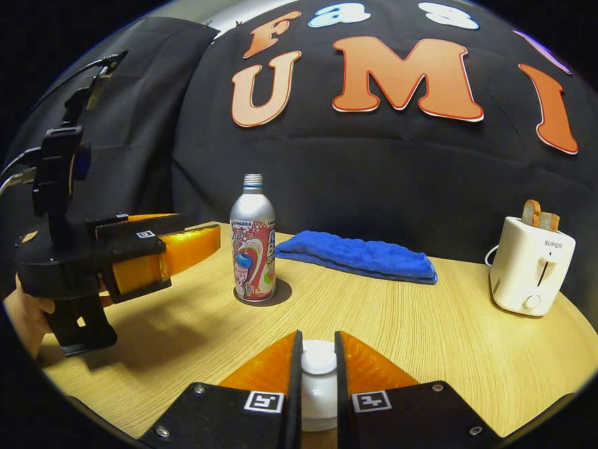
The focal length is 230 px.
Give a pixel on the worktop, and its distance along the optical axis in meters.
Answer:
[424, 330], 0.218 meters

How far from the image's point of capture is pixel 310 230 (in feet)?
1.92

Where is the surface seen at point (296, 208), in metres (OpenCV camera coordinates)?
(-0.008, -0.048, 0.583)

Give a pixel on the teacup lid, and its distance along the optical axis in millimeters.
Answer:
[319,361], 106 millimeters

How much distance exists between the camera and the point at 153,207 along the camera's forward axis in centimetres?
73.7

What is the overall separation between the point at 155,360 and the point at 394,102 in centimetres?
63.6

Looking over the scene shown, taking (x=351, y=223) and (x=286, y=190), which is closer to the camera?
(x=351, y=223)

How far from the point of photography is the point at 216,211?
729 millimetres

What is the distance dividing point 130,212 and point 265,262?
677 millimetres

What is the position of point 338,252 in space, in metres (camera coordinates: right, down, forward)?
(0.077, 0.063, 0.422)

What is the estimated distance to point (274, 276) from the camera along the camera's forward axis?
30.8 cm

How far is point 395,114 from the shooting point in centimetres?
39.6

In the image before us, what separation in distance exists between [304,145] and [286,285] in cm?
38.0

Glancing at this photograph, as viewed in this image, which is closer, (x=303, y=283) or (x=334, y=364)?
(x=334, y=364)

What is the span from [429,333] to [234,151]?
27.21 inches

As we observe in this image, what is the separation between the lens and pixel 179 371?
14.8 centimetres

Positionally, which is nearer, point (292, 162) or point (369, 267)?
point (369, 267)

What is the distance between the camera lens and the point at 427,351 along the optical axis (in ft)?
0.59

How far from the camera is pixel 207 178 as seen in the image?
71.1 centimetres
